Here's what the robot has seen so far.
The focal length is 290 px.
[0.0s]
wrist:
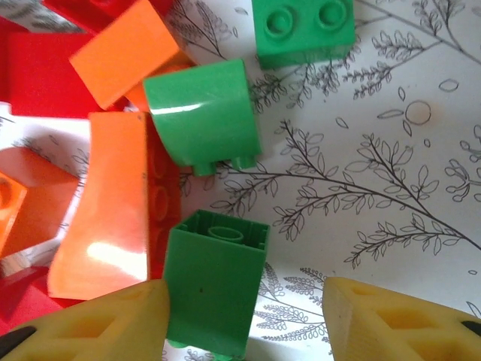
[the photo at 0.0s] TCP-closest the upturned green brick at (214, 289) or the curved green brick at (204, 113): the upturned green brick
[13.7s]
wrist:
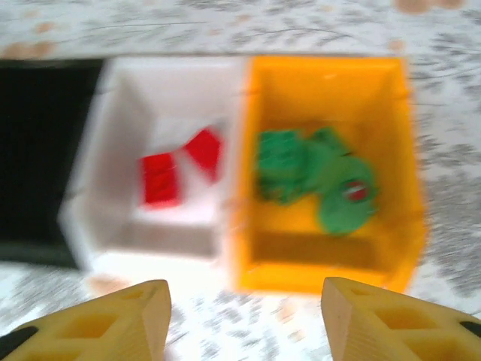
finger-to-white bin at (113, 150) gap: 19.5 cm
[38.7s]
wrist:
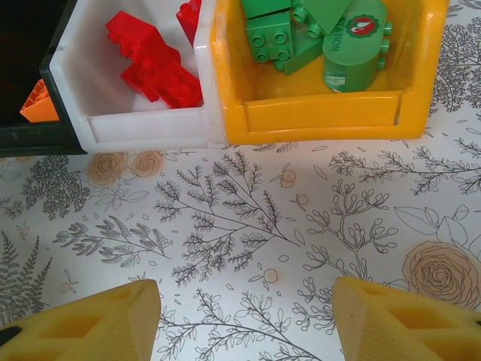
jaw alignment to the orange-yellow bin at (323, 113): right: 4.8 cm, up: 3.4 cm
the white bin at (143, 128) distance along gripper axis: 13.7 cm
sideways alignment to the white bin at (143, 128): left: 7.1 cm
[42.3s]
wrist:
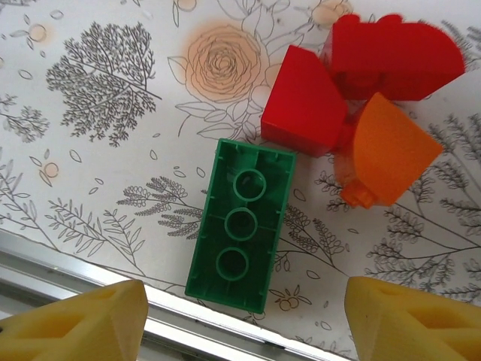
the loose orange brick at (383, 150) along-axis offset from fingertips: 3.0 cm
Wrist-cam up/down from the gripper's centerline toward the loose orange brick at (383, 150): up
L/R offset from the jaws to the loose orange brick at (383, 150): right: 5.0 cm
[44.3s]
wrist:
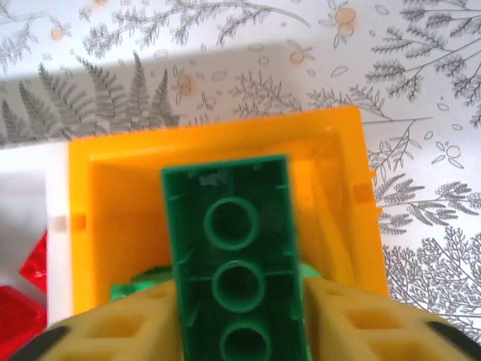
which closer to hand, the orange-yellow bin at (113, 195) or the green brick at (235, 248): the green brick
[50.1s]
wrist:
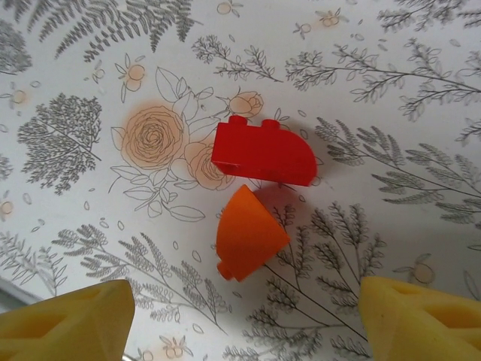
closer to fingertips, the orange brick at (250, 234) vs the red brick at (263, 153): the orange brick
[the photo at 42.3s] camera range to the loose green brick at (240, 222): 12.1 cm
